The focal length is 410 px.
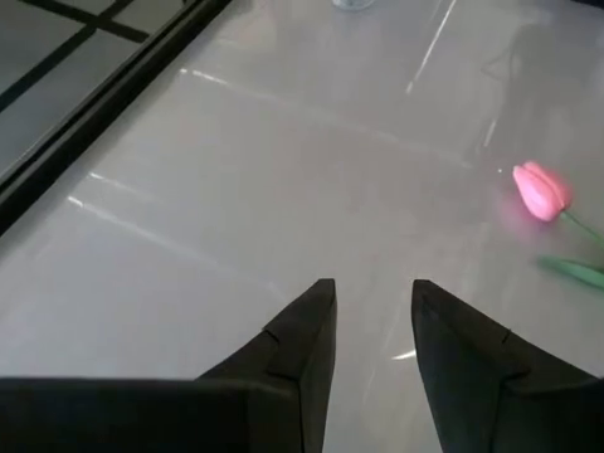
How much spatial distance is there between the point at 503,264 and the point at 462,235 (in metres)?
0.035

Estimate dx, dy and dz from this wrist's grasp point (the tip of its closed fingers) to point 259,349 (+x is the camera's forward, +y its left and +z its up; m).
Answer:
(-0.041, 0.027, 0.000)

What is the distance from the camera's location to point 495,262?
27.7 cm

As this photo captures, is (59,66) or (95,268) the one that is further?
(59,66)

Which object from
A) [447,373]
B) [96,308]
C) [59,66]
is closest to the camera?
[447,373]

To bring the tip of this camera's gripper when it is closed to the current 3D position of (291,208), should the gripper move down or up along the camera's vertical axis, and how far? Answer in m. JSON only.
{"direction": "up", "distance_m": 0.034}

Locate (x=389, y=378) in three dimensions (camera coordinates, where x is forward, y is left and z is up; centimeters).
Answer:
(24.6, -5.4, -9.3)

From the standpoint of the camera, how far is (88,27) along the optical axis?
1.857m

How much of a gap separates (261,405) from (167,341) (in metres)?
0.250

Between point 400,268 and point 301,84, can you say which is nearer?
point 400,268

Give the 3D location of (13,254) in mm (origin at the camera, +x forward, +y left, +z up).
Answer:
(310, 205, -20)

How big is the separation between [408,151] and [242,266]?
0.534 feet

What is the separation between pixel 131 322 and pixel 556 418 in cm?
27.5

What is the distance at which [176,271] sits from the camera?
0.962ft

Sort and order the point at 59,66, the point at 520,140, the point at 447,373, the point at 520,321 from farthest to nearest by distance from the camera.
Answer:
1. the point at 59,66
2. the point at 520,140
3. the point at 520,321
4. the point at 447,373

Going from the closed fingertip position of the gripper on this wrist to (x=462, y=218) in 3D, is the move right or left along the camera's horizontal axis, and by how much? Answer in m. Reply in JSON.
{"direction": "right", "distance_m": 0.100}

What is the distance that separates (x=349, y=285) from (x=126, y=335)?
0.148 m

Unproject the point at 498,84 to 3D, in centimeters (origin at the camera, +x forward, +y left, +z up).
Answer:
(36.3, -18.3, 13.2)

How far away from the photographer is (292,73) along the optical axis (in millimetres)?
387

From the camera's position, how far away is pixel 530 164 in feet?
0.957

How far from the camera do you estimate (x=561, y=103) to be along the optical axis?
34.7 centimetres

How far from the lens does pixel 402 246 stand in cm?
29.0

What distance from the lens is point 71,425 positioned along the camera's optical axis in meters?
0.038

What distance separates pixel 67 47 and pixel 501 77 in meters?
1.939

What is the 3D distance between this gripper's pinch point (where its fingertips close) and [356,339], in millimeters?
161

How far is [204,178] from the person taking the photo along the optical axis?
13.08 inches

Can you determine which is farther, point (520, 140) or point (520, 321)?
point (520, 140)
